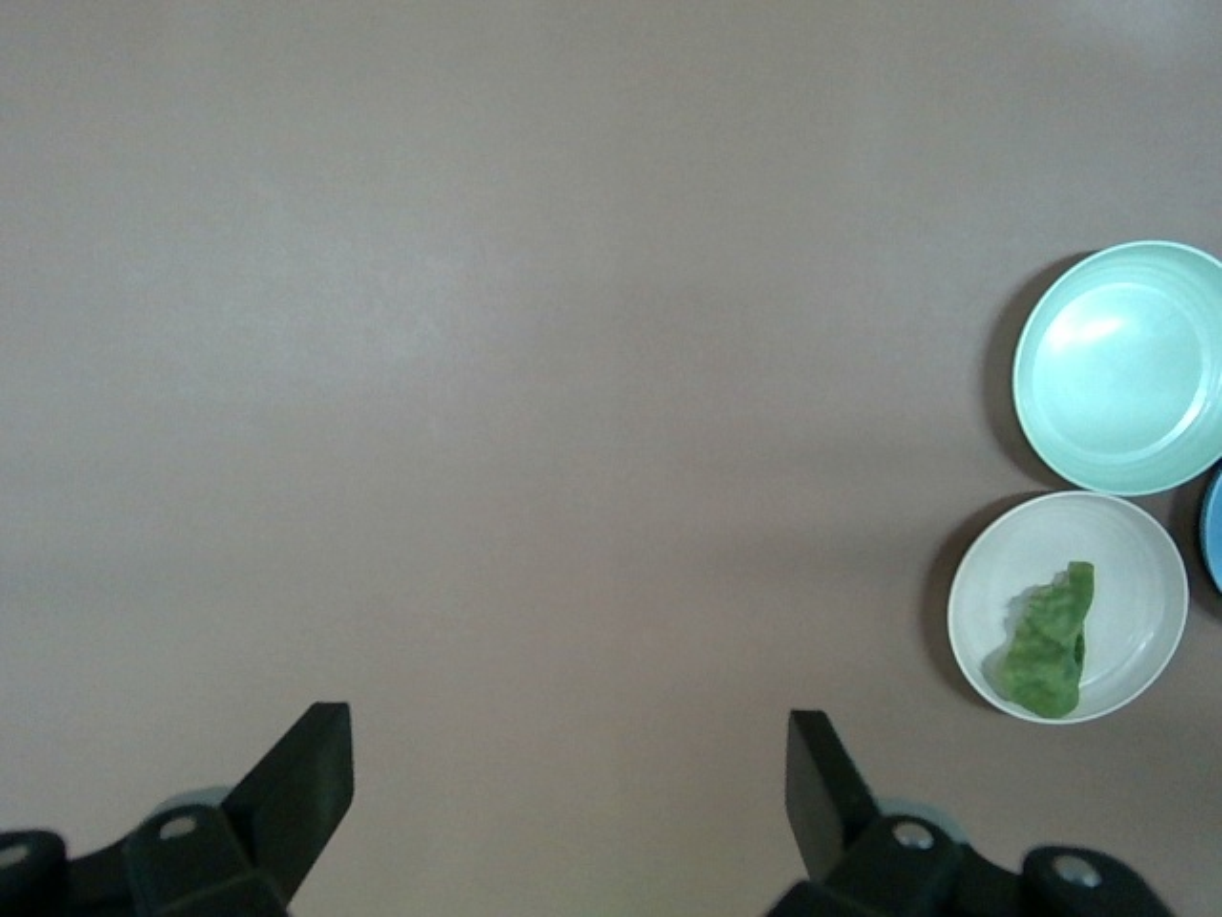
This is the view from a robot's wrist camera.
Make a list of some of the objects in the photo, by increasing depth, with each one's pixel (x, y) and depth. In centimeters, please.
- turquoise bowl: [1117, 373], 59.1 cm
- green lettuce leaf: [1041, 669], 59.9 cm
- white plate: [1137, 621], 61.8 cm

